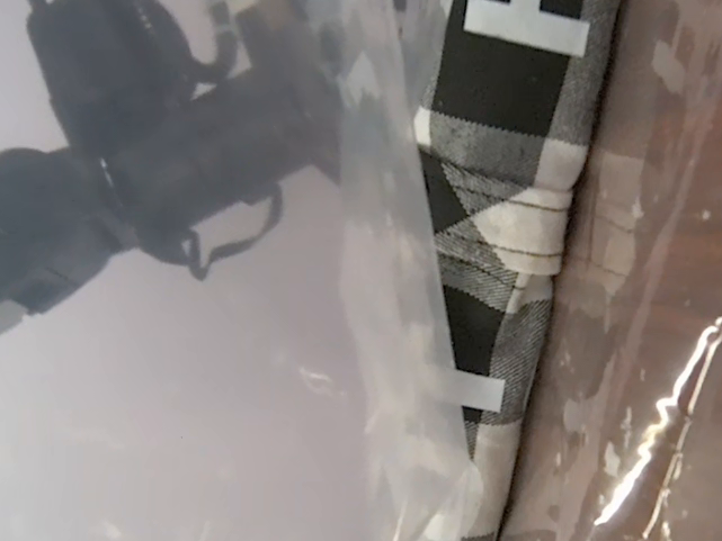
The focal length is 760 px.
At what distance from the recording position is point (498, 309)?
232 millimetres

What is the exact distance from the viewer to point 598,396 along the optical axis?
0.569 ft

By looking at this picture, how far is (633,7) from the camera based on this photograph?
0.654 ft

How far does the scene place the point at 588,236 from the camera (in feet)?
0.68

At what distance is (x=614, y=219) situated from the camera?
0.607ft
